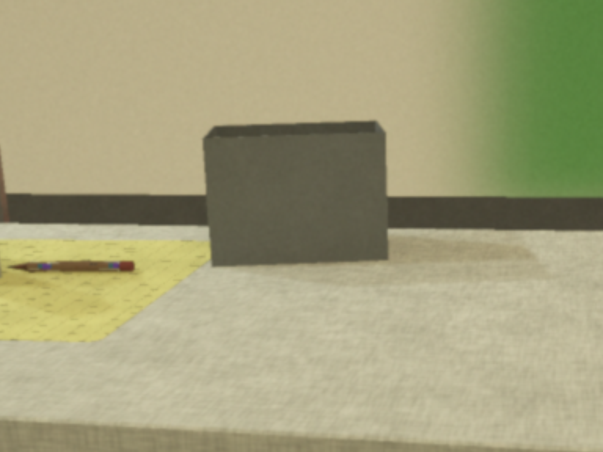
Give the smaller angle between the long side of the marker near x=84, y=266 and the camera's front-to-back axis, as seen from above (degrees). ~81 deg.
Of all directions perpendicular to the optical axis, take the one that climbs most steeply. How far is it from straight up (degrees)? ~11 deg.
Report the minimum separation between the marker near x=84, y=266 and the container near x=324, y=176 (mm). ~77 millimeters.
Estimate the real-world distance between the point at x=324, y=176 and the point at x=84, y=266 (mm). ~262 millimeters.
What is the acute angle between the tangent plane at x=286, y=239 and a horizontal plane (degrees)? ~90 deg.
